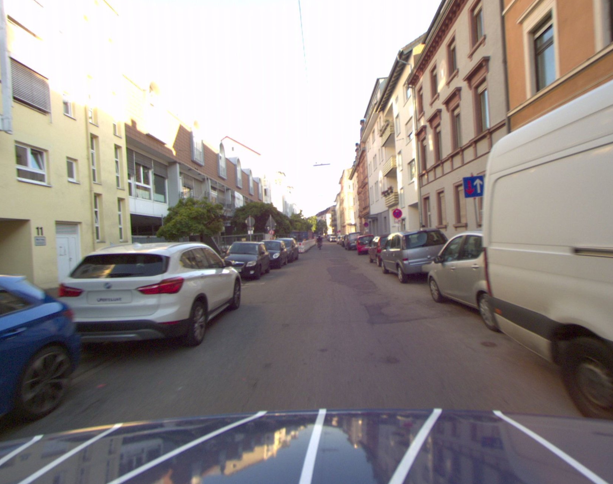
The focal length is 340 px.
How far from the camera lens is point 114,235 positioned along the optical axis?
17807 millimetres

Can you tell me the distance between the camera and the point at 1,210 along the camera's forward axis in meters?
11.8

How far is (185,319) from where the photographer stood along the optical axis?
496cm

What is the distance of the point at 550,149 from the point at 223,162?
38.1 metres

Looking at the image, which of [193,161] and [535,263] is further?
[193,161]

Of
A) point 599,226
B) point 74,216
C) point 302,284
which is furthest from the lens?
point 74,216

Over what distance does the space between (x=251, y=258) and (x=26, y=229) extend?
806 cm

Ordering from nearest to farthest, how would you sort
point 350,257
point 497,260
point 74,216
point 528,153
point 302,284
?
point 528,153 < point 497,260 < point 302,284 < point 74,216 < point 350,257

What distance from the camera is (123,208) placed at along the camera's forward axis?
18878mm

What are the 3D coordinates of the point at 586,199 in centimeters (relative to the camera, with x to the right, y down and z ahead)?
(199, -30, 231)

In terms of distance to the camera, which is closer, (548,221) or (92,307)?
(548,221)

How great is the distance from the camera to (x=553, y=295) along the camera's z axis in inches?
106

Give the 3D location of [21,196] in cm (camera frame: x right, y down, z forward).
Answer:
(-1003, -160, 1258)

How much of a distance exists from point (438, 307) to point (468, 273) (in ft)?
6.26

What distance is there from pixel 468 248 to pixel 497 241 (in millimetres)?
2594

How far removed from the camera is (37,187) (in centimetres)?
1327

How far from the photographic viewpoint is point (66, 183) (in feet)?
48.3

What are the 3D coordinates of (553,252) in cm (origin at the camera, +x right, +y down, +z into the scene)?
(200, 9, 265)

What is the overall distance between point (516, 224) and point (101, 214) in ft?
59.9

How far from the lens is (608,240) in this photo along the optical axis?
84.2 inches

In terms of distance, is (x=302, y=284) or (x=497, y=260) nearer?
(x=497, y=260)

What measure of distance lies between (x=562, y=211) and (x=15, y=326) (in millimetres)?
4853

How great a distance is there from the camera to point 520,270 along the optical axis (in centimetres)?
308
